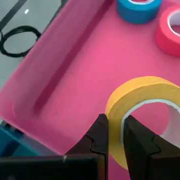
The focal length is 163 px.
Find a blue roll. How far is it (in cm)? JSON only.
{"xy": [138, 7], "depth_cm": 19.6}
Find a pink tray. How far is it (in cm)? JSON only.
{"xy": [62, 75], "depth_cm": 19.6}
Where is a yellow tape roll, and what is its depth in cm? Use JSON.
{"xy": [152, 117], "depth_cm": 17.2}
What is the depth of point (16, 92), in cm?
13.9
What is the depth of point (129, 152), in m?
0.09
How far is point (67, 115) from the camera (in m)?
0.18
